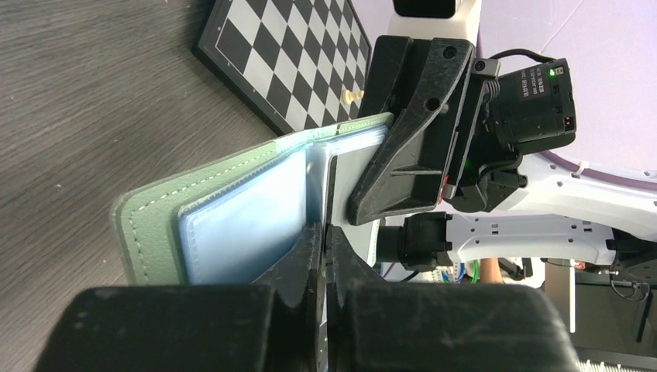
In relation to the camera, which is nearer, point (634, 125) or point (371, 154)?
point (371, 154)

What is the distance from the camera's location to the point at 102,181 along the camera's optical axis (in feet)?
0.690

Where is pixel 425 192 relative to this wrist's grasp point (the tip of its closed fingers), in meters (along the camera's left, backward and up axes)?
(-0.062, -0.054, 0.015)

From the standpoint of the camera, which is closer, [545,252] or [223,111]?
[223,111]

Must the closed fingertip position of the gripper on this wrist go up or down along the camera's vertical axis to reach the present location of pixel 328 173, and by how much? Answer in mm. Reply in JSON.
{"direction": "up", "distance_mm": 24}

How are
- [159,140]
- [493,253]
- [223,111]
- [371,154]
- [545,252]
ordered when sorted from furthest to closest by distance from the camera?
[493,253], [545,252], [223,111], [159,140], [371,154]

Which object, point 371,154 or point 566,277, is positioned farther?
point 566,277

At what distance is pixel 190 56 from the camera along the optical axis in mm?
279

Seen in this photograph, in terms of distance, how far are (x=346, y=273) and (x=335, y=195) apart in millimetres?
66

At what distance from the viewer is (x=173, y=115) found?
0.853ft

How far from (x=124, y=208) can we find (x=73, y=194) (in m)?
0.167

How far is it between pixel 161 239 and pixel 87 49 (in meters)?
0.197

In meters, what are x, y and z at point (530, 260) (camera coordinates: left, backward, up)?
(-0.397, -0.654, -0.144)

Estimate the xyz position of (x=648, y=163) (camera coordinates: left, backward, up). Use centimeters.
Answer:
(-62.4, -64.7, 4.5)

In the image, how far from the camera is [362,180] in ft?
0.536

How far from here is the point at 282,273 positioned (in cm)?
8.5

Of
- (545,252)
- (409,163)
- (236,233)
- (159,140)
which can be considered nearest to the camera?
(236,233)

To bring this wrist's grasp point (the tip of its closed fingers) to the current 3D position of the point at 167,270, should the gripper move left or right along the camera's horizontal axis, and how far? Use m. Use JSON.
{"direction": "left", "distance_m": 0.035}

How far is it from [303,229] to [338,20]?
1.507ft

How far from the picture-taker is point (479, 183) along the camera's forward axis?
0.996 ft

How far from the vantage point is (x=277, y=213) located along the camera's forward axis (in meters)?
0.113

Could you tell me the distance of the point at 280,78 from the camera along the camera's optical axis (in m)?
0.358

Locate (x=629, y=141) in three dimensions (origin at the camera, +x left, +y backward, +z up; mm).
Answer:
(-575, -633, 87)

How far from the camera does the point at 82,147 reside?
0.658ft

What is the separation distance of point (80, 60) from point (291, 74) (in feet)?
0.695

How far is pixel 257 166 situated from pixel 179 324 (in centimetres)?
7.6

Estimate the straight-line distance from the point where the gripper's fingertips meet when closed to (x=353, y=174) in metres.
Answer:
0.030
